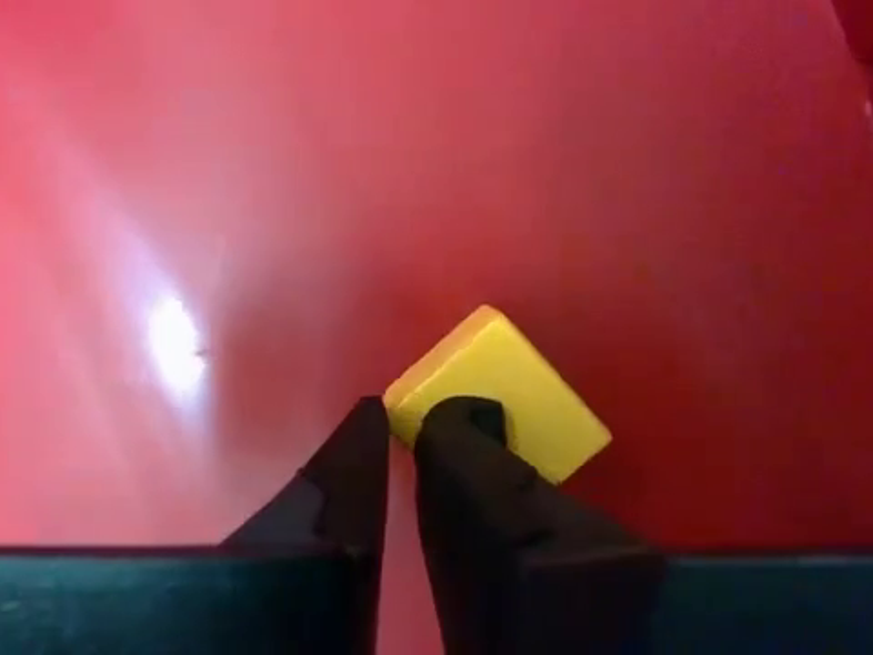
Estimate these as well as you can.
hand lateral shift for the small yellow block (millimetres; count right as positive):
11
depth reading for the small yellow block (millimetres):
100
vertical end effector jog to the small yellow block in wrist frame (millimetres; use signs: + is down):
-15
